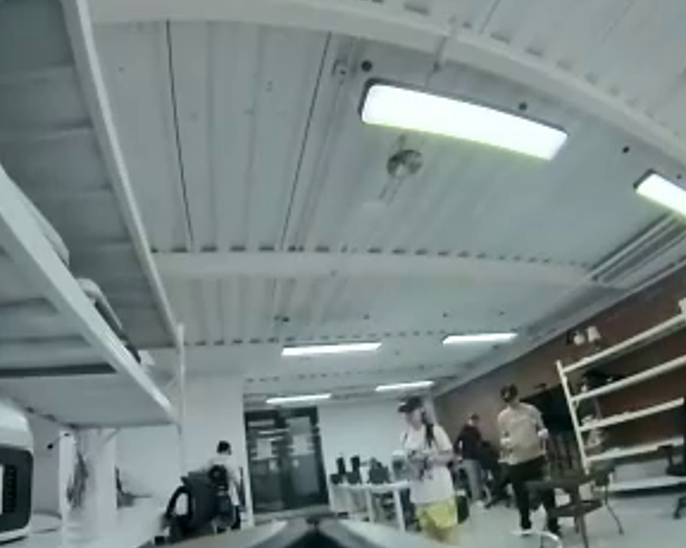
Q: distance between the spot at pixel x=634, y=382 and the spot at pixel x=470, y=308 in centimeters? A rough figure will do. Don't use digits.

Two hundred thirty-five centimetres

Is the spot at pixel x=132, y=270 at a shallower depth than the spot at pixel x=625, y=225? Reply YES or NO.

YES

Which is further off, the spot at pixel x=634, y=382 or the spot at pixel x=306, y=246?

The spot at pixel x=634, y=382

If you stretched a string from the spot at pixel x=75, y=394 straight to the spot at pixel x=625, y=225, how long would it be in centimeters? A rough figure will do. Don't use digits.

Four hundred sixty-eight centimetres

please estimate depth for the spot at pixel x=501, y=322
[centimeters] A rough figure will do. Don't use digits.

Five hundred five centimetres

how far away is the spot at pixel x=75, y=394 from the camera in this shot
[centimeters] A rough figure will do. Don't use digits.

Ninety-one centimetres

